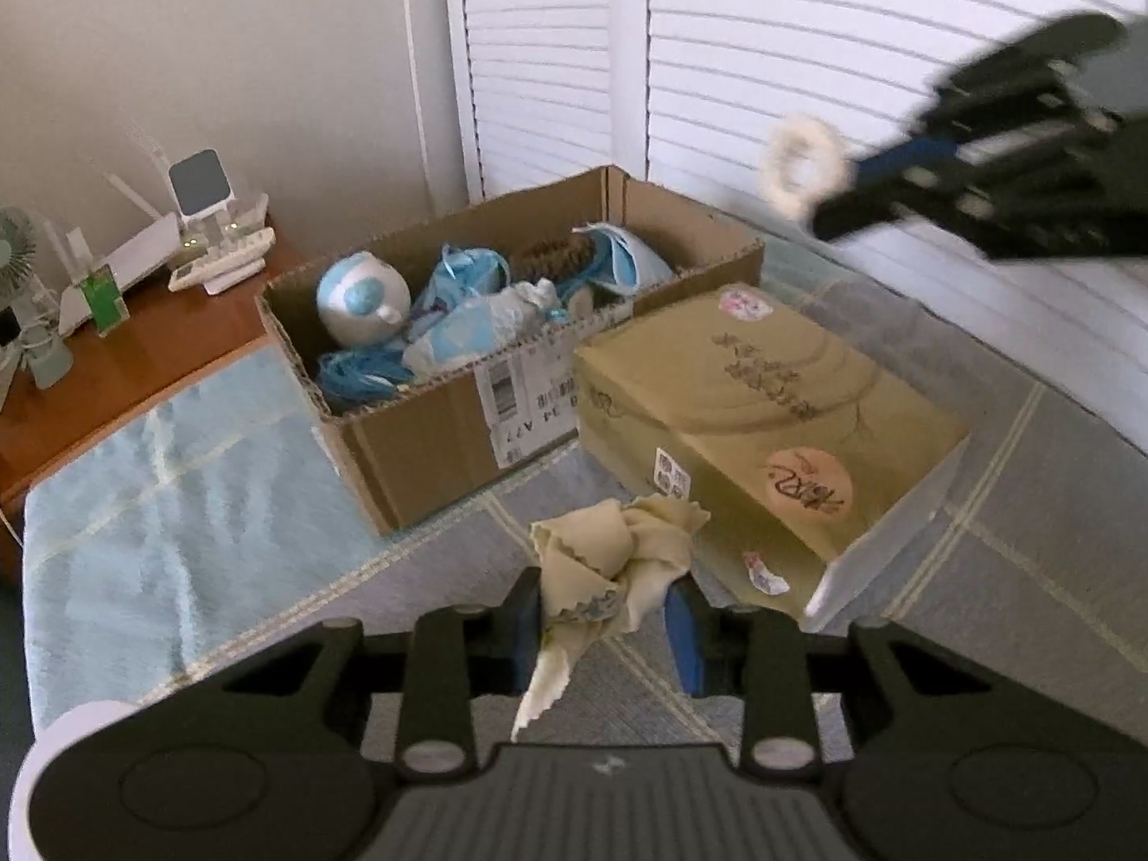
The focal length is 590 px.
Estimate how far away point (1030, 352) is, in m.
0.323
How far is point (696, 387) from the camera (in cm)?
21.0
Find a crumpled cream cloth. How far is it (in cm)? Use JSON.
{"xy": [616, 568], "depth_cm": 14.4}
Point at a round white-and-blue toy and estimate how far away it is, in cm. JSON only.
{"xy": [363, 298], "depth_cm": 25.4}
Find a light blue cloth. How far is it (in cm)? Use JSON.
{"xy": [178, 496], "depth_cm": 25.4}
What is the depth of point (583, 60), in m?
0.563
